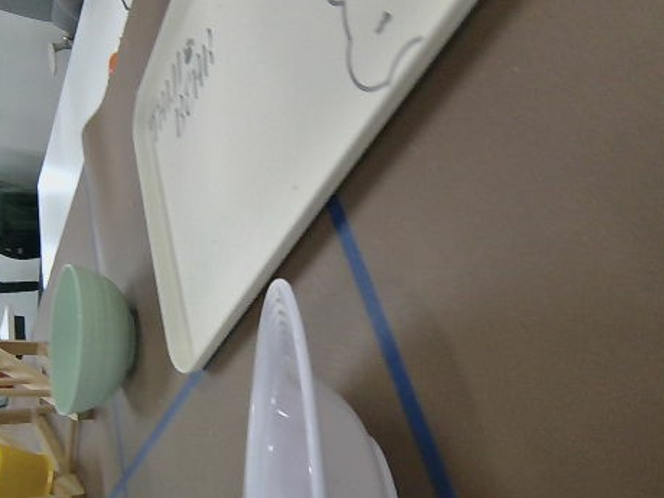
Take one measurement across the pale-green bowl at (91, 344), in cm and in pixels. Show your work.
Real size ≈ 11.9 cm
Edge pixels: (92, 270), (92, 407)
Size in pixels = 407 - 270 = 137 px
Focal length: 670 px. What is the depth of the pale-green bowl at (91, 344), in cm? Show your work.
Distance from the camera = focal length * real size / size in pixels = 670 * 11.9 / 137 = 58.2 cm
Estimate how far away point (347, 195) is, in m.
0.315
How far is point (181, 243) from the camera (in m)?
0.503
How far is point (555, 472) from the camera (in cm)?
20.5
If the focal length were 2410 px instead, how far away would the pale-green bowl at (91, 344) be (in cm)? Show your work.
Distance from the camera = focal length * real size / size in pixels = 2410 * 11.9 / 137 = 209.3 cm
